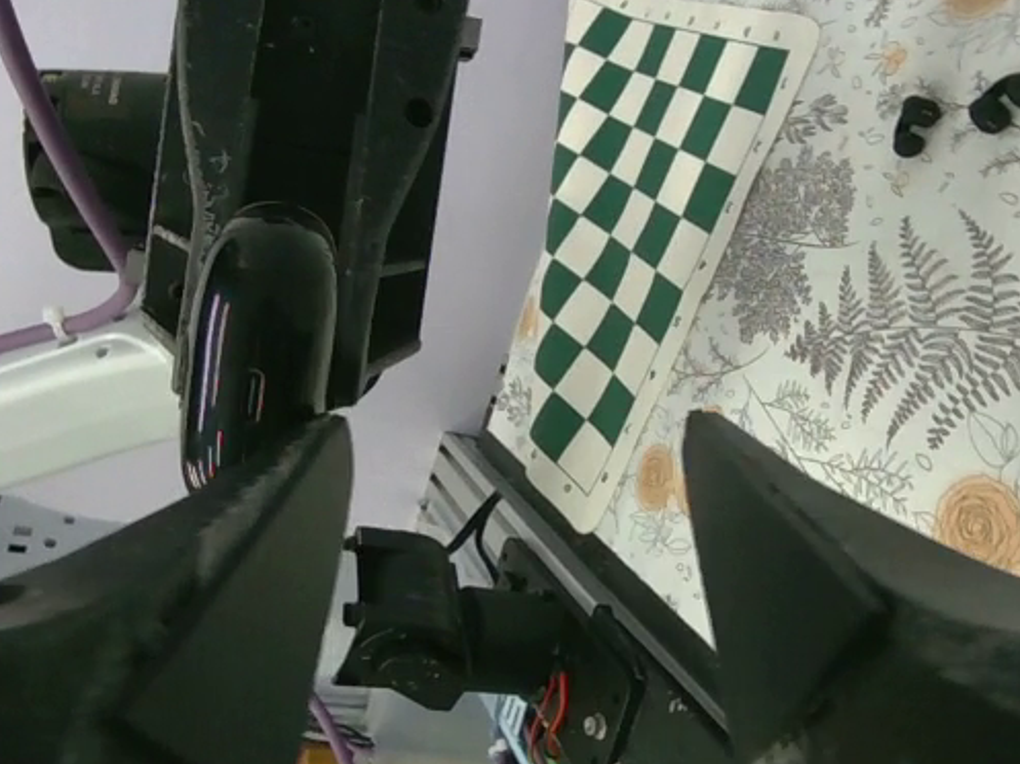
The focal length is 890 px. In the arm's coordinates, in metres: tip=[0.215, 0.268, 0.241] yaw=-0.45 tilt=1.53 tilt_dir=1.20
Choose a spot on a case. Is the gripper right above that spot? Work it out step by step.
Case: pixel (253, 346)
Spot straight below the gripper: (514, 433)
Offset right in the picture ≈ 0.000 m
Offset up in the picture ≈ 0.004 m
Picture right, in the arm's axes = (cos(yaw), sin(yaw)) = (cos(-0.45), sin(-0.45)) = (0.900, -0.435)
Picture up, in the arm's axes = (-sin(yaw), cos(yaw)) = (0.435, 0.900)
Move = offset right × picture right + offset up × picture up = 0.000 × (0.900, -0.435) + 0.004 × (0.435, 0.900) = (0.002, 0.004) m
Goal = tip + move = (0.215, 0.268) + (0.002, 0.004) = (0.217, 0.272) m
Distance to move = √(0.002² + 0.004²) = 0.004 m
Lined up (within 0.02 m)? 0.004 < 0.02, so yes
